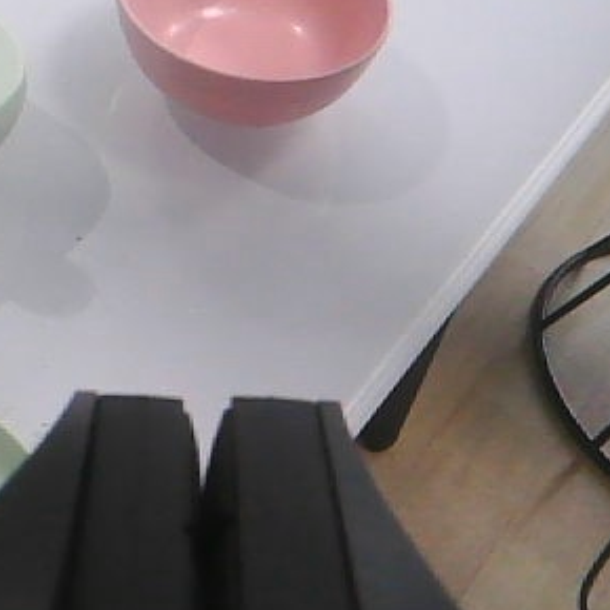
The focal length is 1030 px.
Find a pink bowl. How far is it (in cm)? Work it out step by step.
Position in the image: (255, 15)
Opposite edges: (120, 15), (388, 15)
Size in the image = 388 - 120 = 268 px
True size: about 13.0 cm
Depth = focal length * true size / size in the image = 1030 * 13.0 / 268 = 50.0 cm
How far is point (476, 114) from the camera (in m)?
0.55
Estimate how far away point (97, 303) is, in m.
0.44
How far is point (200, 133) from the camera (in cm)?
51.2
